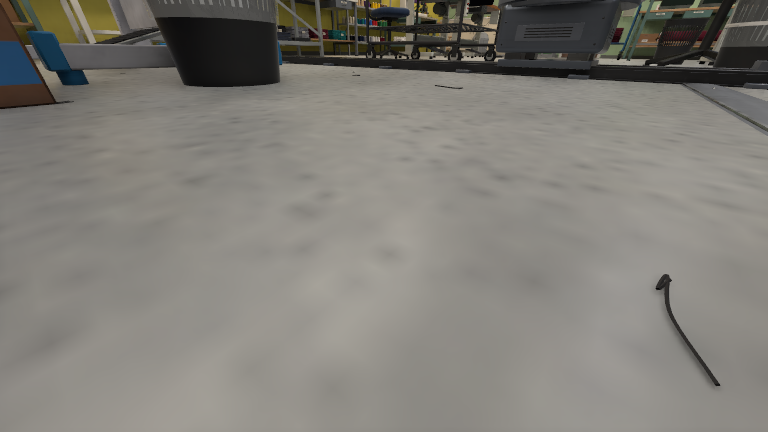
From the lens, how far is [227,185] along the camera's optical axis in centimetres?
16.8

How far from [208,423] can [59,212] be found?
15.5 centimetres

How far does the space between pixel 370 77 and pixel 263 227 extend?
891 mm

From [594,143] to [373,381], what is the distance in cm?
29.7

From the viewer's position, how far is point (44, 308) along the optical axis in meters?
0.09

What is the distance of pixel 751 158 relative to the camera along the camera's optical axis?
22.5 cm

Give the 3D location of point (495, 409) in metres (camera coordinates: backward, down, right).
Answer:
(-0.064, 0.045, 0.026)

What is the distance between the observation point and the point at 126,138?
0.25 m

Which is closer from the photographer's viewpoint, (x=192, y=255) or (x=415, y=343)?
(x=415, y=343)

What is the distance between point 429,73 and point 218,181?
111.4cm

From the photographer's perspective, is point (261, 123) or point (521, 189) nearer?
point (521, 189)

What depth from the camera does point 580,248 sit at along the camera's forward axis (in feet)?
0.39

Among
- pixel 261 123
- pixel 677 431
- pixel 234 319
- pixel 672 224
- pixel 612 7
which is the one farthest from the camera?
pixel 612 7

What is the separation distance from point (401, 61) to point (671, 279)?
4.688 feet

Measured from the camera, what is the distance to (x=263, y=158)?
0.21 metres

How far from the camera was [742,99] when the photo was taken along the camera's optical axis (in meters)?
0.50

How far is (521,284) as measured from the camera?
0.325ft

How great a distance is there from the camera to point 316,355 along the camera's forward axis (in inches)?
2.95

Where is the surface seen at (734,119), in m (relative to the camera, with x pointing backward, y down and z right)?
(-0.363, -0.128, 0.466)

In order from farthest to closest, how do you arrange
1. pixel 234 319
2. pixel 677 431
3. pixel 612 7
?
1. pixel 612 7
2. pixel 234 319
3. pixel 677 431

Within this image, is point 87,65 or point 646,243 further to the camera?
point 87,65

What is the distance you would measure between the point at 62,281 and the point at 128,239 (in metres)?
0.03

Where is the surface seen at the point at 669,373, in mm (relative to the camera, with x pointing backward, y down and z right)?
(-72, 41, 75)
